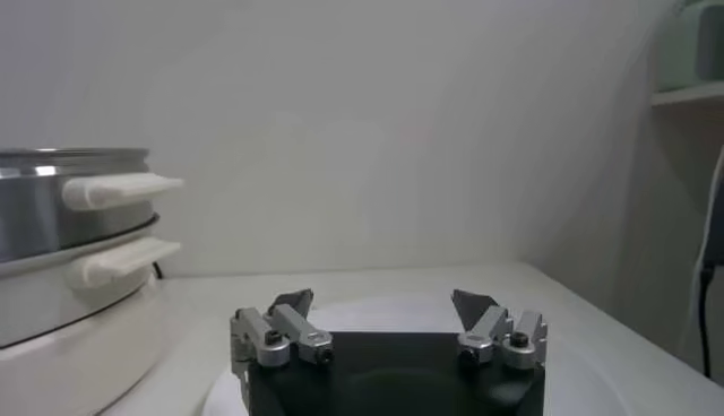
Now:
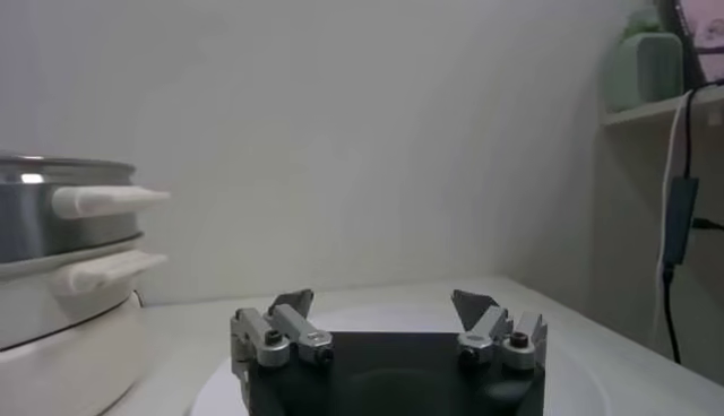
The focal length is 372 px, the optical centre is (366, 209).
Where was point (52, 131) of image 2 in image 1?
[73, 103]
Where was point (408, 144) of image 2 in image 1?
[433, 123]
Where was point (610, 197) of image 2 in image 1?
[648, 185]
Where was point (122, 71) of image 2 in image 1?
[139, 41]
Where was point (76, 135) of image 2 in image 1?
[96, 107]
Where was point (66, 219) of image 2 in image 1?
[78, 211]
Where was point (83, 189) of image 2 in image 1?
[93, 181]
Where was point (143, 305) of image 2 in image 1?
[163, 278]
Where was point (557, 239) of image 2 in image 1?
[586, 227]
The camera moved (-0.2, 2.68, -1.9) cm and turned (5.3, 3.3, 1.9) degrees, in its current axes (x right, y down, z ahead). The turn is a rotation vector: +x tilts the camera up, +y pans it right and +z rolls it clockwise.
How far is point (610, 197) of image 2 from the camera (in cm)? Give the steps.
Same point in image 1: (648, 185)
Lens distortion: small
With the camera's turn undone = (648, 185) rotated by (-5.3, -3.3, -1.9) degrees = (615, 211)
Disparity in y = 211 - 197 = 14 px
Pixels from centre = 211 - 209 = 2 px
Depth = (focal length × move down - pixels from centre × move ahead) / disparity = (372 × 2.68 - 2 × (-1.9)) / 14 = (996.96 - (-3.8)) / 14 = 1000.76 / 14 = 71.5 cm
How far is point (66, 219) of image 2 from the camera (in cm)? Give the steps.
Same point in image 1: (78, 211)
Lens distortion: small
With the camera's turn undone = (78, 211) rotated by (-5.3, -3.3, -1.9) degrees = (41, 257)
Disparity in y = 257 - 219 = 38 px
Pixels from centre = 257 - 209 = 48 px
Depth = (focal length × move down - pixels from centre × move ahead) / disparity = (372 × 2.68 - 48 × (-1.9)) / 38 = (996.96 - (-91.2)) / 38 = 1088.16 / 38 = 28.6 cm
